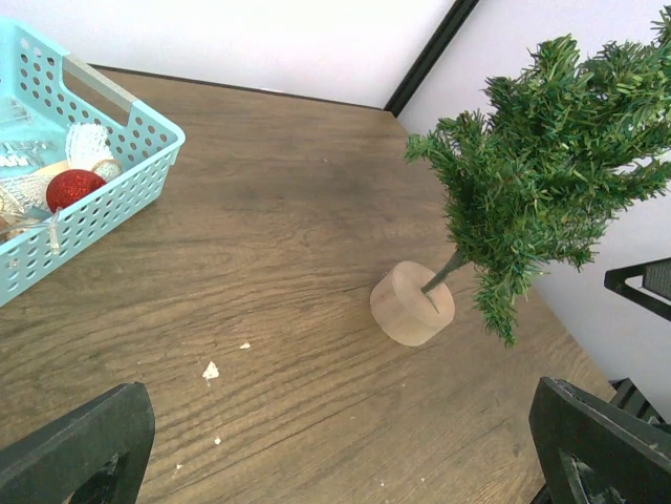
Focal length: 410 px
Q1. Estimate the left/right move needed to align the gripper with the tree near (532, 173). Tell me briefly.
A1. Maybe 5.7 in to the right.

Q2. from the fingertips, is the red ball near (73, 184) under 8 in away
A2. no

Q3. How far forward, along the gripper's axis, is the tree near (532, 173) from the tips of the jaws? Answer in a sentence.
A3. The tree near (532, 173) is 9.3 in ahead.

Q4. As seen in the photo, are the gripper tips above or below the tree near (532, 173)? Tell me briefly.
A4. In the photo, the gripper tips are below the tree near (532, 173).

